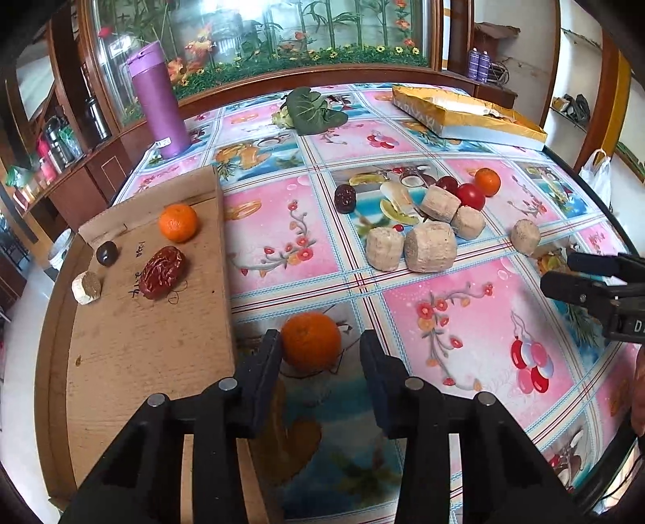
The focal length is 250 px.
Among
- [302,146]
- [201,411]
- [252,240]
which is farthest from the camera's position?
[302,146]

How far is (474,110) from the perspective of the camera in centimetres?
39.1

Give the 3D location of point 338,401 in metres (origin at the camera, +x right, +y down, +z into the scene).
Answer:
(0.009, 0.071, 0.121)

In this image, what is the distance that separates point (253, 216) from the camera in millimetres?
217

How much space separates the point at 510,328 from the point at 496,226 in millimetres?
106

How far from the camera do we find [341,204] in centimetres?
20.1

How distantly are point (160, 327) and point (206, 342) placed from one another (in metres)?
0.043

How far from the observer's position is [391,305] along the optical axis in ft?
0.505

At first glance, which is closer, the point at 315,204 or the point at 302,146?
the point at 315,204

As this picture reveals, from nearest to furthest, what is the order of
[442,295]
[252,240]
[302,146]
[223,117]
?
1. [442,295]
2. [252,240]
3. [302,146]
4. [223,117]

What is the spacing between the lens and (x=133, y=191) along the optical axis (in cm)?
28.9

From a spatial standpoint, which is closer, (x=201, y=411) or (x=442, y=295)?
(x=201, y=411)

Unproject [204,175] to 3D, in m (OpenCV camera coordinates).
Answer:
(-0.116, -0.095, 0.213)

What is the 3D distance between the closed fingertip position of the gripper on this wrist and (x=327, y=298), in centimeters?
3.5

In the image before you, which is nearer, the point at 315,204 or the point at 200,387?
the point at 200,387

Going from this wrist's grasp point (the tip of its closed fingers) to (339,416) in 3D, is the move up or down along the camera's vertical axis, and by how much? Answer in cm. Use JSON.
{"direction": "down", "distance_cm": 4.3}

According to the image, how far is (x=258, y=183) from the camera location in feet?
0.810

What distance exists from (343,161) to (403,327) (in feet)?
0.649

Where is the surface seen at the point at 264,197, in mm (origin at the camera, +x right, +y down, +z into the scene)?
(-56, -72, 231)

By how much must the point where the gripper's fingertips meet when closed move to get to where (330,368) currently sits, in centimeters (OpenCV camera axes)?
(0.5, 2.0, 0.3)

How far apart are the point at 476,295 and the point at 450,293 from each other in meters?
0.022

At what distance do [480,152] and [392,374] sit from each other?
1.164 ft

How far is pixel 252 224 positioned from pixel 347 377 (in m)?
0.149

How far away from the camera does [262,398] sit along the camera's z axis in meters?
0.076

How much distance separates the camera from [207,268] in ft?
0.588

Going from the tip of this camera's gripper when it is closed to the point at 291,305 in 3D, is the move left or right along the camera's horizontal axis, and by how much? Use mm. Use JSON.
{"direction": "left", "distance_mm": 19}

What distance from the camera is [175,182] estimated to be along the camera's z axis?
209 mm
